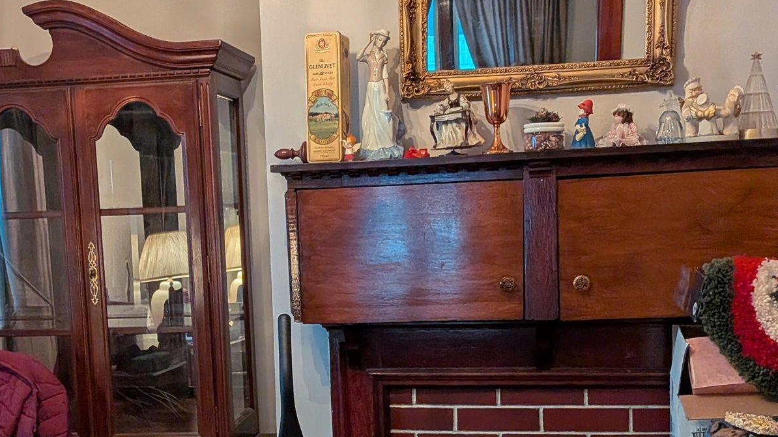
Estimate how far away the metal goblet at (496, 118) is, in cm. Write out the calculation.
Opposite edges: (496, 81), (501, 153)
Actual size ≈ 17.4 cm
Apparent size = √((501 − 496)² + (153 − 81)²) = 72 px
Focal length ≈ 1040 px
Distance from the camera = focal length × actual size ÷ apparent size = 1040 × 17.4 ÷ 72 = 251.3 cm
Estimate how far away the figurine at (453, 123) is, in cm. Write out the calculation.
Opposite edges: (450, 86), (450, 151)
Actual size ≈ 15.5 cm
Apparent size = 151 − 86 = 65 px
Distance from the camera = focal length × actual size ÷ apparent size = 1040 × 15.5 ÷ 65 = 248.0 cm
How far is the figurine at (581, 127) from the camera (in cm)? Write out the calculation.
Opposite edges: (582, 100), (584, 148)
Actual size ≈ 11.5 cm
Apparent size = √((584 − 582)² + (148 − 100)²) = 48 px
Distance from the camera = focal length × actual size ÷ apparent size = 1040 × 11.5 ÷ 48 = 249.2 cm
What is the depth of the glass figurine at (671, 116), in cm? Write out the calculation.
Opposite edges: (670, 89), (670, 143)
Actual size ≈ 12.3 cm
Apparent size = 143 − 89 = 54 px
Distance from the camera = focal length × actual size ÷ apparent size = 1040 × 12.3 ÷ 54 = 236.9 cm
